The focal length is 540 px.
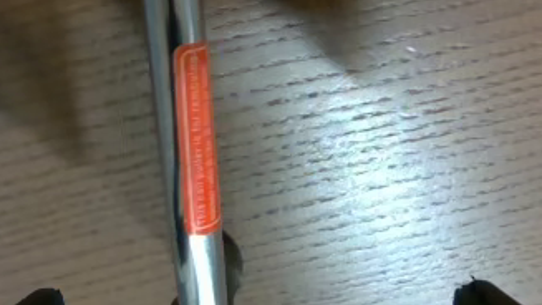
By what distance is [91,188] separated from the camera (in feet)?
0.42

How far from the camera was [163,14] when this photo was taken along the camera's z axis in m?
0.08

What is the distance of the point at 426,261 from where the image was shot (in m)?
0.15

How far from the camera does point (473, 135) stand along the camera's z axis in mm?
132

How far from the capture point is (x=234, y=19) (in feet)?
0.36

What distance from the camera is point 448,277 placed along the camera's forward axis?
0.521ft

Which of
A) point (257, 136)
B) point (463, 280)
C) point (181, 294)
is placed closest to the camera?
point (181, 294)

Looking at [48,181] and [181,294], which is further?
[48,181]

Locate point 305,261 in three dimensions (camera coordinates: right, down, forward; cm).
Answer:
(1.0, 2.9, 14.9)

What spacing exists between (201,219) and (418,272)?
0.277ft

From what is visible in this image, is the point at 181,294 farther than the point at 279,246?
No

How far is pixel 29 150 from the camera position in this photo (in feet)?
0.40

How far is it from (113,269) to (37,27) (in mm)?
67

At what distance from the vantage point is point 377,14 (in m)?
0.11

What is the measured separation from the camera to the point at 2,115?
11.6cm

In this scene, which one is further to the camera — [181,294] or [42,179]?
[42,179]

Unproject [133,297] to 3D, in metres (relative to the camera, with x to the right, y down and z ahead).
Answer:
(-0.037, 0.039, 0.150)

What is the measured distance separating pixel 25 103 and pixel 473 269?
127 mm

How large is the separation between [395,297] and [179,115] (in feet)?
0.34

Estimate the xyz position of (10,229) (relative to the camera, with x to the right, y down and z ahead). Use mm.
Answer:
(-63, 19, 133)

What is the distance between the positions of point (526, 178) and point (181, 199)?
0.312 feet

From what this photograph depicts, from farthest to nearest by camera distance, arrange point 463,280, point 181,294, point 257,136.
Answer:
point 463,280, point 257,136, point 181,294

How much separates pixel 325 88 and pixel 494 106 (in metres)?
0.04
